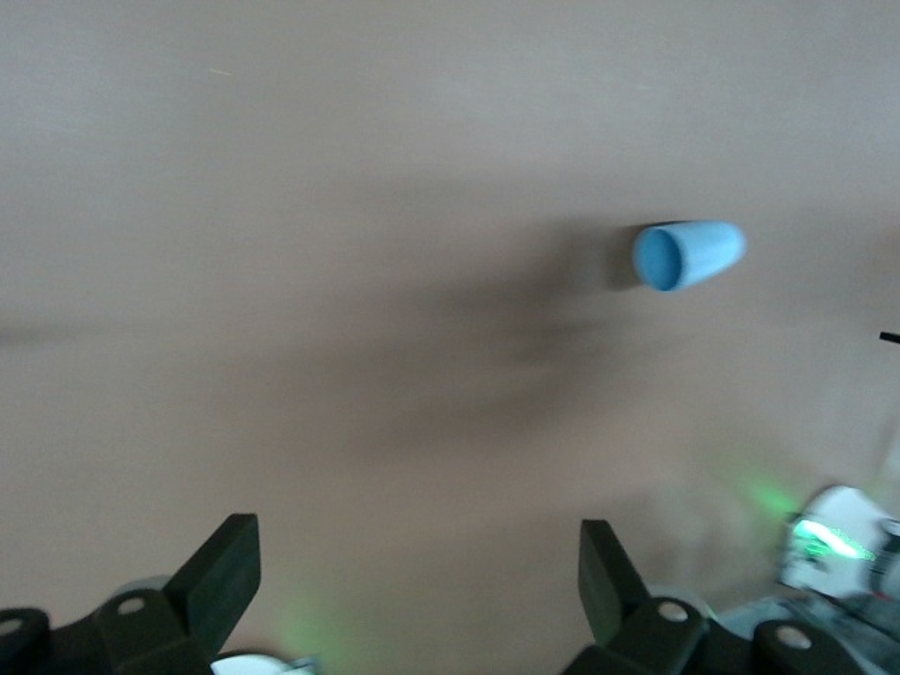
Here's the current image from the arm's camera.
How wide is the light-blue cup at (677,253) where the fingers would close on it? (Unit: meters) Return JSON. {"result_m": 0.070}
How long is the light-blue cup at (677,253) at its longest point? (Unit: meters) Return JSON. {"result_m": 0.138}
